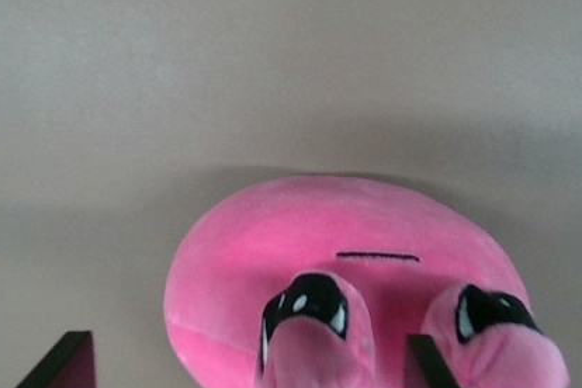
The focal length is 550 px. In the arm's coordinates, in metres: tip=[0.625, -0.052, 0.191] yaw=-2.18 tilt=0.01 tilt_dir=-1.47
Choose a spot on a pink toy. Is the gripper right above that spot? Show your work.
Pink toy: pixel (301, 284)
Where the gripper would land: (256, 301)
Offset right in the image ≈ 0.017 m
Offset up in the image ≈ 0.017 m
Image right, in the arm's axes = (cos(yaw), sin(yaw)) = (cos(-2.18), sin(-2.18)) = (-0.572, -0.820)
Image up, in the arm's axes = (-sin(yaw), cos(yaw)) = (0.820, -0.572)
Move = offset right · image right + offset up · image up = 0.017 · (-0.572, -0.820) + 0.017 · (0.820, -0.572) = (0.004, -0.024) m
Target = tip + move = (0.625, -0.052) + (0.004, -0.024) = (0.629, -0.076) m
Length of the move = √(0.004² + (-0.024)²) = 0.024 m
Lined up (within 0.02 m)? 0.024 ≥ 0.02, so no
